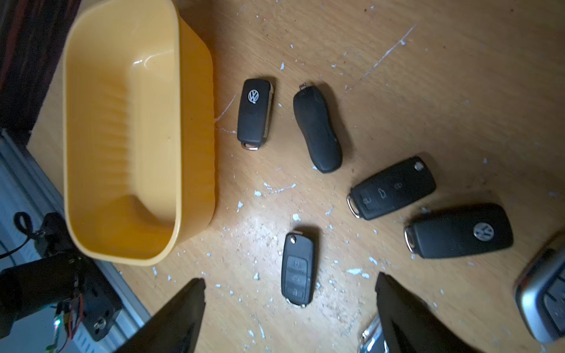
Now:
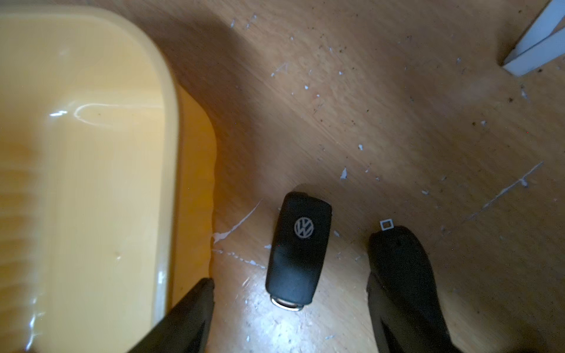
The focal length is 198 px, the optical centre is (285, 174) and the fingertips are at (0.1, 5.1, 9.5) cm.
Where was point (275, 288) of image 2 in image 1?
[241, 135]
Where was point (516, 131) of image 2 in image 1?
[396, 7]
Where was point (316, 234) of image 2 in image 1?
[260, 99]
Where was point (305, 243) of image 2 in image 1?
[255, 105]
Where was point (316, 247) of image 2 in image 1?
[261, 106]
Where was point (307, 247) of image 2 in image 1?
[256, 107]
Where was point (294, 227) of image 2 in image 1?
[248, 97]
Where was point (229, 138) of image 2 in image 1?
[216, 60]
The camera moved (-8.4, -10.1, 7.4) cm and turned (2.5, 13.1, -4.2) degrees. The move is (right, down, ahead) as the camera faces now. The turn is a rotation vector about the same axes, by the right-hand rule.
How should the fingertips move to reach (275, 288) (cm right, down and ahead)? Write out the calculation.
In image 1: (241, 135)
Lens distortion: small
With the camera's turn undone = (241, 135) rotated by (-2.5, -13.1, 4.2) degrees = (194, 136)
Parallax in y = 136 − 288 = -152 px
Pixels from centre = 136 − 174 = -38 px
Depth = (focal length × move down − pixels from centre × move ahead) / parallax = (198 × (-10.1) − (-38) × 7.4) / (-152) = (-1999.8 − (-281.2)) / (-152) = -1718.6 / (-152) = 11.3 cm
Right of the camera ≈ -0.6 cm
Down from the camera ≈ 6.1 cm
Offset = (right, down, depth) − fingertips = (-0.6, 6.1, 11.3) − (0.1, 5.1, 9.5) = (-0.7, 1.0, 1.8) cm
Between the fingers? maybe
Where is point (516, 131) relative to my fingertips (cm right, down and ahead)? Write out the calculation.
In image 1: (396, 7)
Lens distortion: small
With the camera's turn undone = (396, 7) rotated by (-2.5, -13.1, 4.2) degrees = (350, 42)
Parallax in x = 350 − 516 = -166 px
Pixels from centre = 350 − 285 = 65 px
Depth = (focal length × move right − pixels from centre × move ahead) / parallax = (198 × (-8.4) − 65 × 7.4) / (-166) = (-1663.2 − 481) / (-166) = -2144.2 / (-166) = 12.9 cm
Right of the camera ≈ 15.1 cm
Down from the camera ≈ -2.6 cm
Offset = (right, down, depth) − fingertips = (15.1, -2.6, 12.9) − (0.1, 5.1, 9.5) = (15.0, -7.7, 3.4) cm
Between the fingers? no
